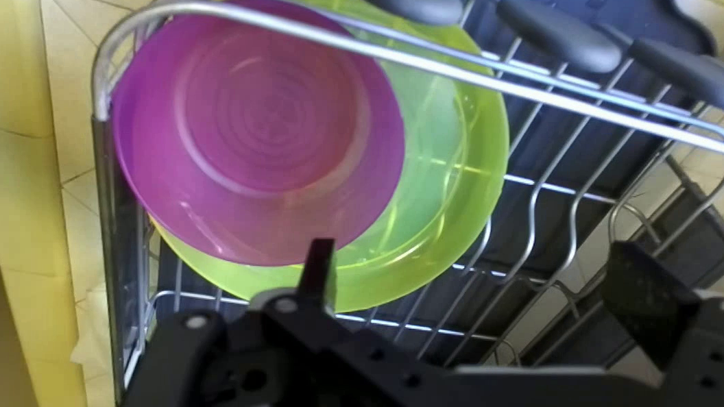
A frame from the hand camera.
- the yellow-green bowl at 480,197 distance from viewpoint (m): 0.272
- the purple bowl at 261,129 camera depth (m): 0.258
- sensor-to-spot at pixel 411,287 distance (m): 0.295
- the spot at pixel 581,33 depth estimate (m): 0.169
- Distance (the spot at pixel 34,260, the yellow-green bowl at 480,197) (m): 0.372
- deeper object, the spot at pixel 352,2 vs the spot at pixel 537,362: spot at pixel 537,362
